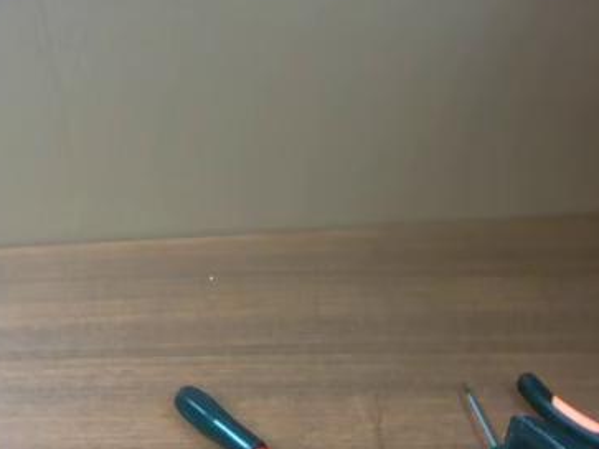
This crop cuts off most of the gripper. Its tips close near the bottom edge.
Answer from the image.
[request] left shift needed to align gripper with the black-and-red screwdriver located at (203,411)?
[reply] yes
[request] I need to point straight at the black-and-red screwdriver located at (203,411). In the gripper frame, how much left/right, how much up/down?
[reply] left: 1.0 in; down: 6.8 in
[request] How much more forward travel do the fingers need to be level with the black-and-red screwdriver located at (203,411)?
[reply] around 7.8 in
